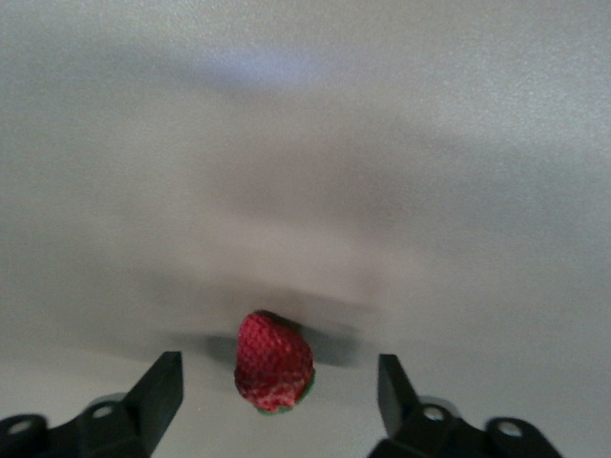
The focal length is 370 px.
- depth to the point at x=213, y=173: 5.3 in
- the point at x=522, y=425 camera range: 3.9 in
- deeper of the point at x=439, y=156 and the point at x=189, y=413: the point at x=189, y=413
